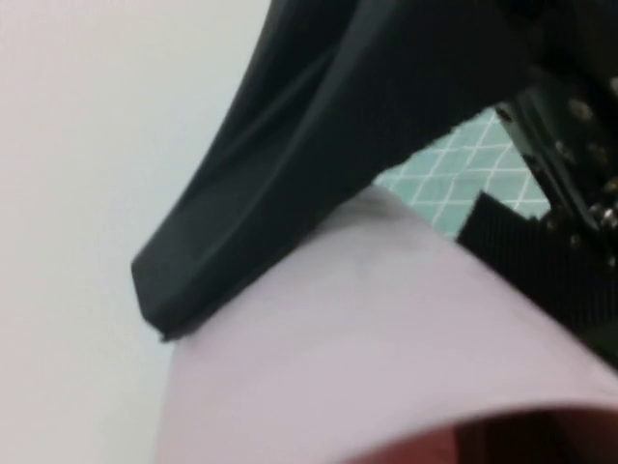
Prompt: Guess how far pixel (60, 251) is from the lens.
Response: 433 millimeters.

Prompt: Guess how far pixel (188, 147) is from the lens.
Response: 512 millimeters.

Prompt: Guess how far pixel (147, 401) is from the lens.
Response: 504 millimeters.

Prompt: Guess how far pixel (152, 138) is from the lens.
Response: 484 millimeters.

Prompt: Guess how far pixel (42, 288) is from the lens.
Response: 425 millimeters.

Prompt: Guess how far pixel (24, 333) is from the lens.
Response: 418 millimeters.

